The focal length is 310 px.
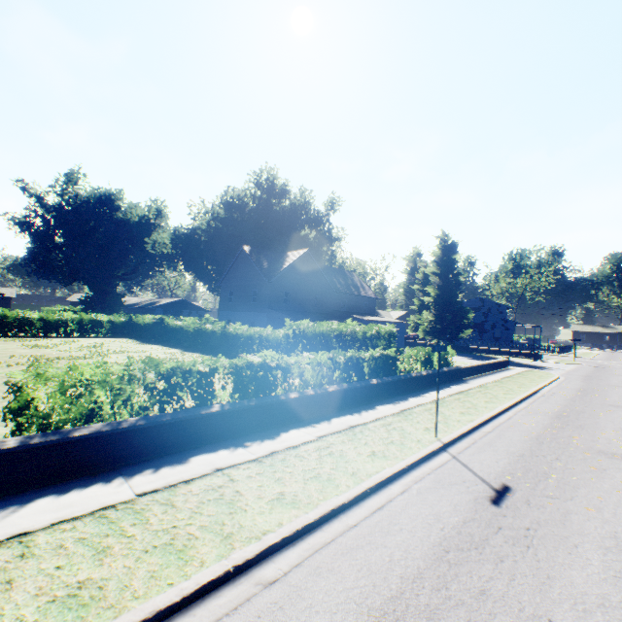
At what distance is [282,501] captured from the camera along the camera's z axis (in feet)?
16.0

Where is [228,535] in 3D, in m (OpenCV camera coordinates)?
(-1.07, 2.91, 4.04)

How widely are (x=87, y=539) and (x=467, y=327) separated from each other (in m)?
42.8

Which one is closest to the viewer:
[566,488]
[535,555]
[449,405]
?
[535,555]

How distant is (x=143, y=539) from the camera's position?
12.7 ft

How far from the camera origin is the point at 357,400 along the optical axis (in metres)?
10.9

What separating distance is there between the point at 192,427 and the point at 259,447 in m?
1.52

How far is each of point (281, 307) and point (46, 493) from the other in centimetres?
2967

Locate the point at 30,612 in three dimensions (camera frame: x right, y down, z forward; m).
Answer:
(-2.59, 2.79, 2.87)

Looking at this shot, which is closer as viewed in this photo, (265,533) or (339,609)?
(339,609)

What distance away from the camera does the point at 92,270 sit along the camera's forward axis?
201 ft

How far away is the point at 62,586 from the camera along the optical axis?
3.16 meters

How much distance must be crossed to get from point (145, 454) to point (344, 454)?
4.03 metres

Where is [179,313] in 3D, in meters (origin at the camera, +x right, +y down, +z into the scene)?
(-26.12, 0.48, 61.69)

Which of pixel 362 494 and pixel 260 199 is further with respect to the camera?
pixel 260 199

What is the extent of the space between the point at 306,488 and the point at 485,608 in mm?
2758

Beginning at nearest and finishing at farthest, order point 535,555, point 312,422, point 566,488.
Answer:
point 535,555 < point 566,488 < point 312,422

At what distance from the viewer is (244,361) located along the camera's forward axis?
27.5 feet

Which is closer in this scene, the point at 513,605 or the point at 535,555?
the point at 513,605

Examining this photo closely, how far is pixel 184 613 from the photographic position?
3072mm

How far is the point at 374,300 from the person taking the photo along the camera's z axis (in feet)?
154

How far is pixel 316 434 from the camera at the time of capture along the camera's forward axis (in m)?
7.79

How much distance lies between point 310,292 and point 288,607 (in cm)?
3459
